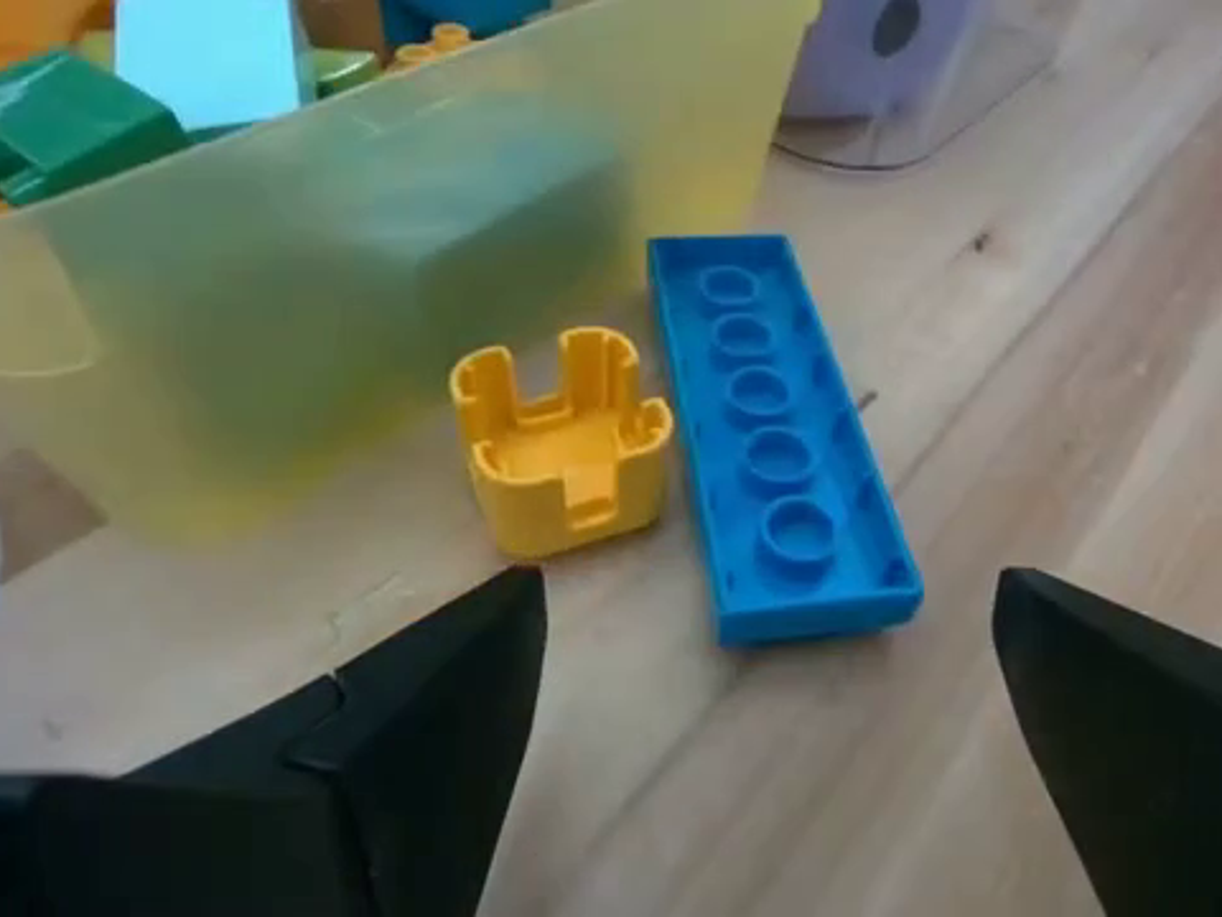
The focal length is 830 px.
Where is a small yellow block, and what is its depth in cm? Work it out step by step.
Pixel: (558, 444)
Endpoints: (466, 466), (671, 414)
Size in the image = √((671 − 466)² + (466 − 414)²) = 211 px
Physical size ≈ 3.4 cm
Depth = focal length × physical size ÷ size in the image = 830 × 3.4 ÷ 211 = 13.4 cm
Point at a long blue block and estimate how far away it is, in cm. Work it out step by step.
Pixel: (782, 477)
Endpoints: (686, 450), (861, 417)
Size in the image = √((861 − 686)² + (450 − 417)²) = 178 px
Physical size ≈ 3.3 cm
Depth = focal length × physical size ÷ size in the image = 830 × 3.3 ÷ 178 = 15.4 cm
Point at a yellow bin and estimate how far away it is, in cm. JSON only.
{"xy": [344, 281], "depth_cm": 12.6}
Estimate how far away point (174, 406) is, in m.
0.115
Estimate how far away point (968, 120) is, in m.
0.264
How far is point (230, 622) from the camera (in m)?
0.131
